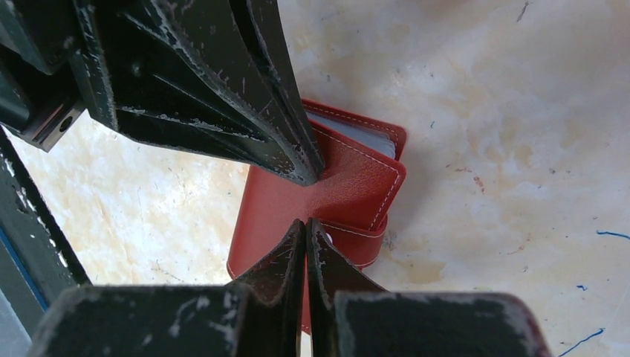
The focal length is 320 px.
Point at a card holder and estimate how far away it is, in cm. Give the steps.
Pixel: (348, 198)
Endpoints: (246, 182), (387, 222)
Size in pixels = √((387 − 246)² + (222 − 182)²) = 147 px
True size ≈ 7.3 cm
Distance = focal length × true size / size in pixels = 320 × 7.3 / 147 = 15.9 cm
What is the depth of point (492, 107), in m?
0.139
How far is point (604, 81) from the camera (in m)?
0.124
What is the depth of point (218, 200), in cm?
20.8
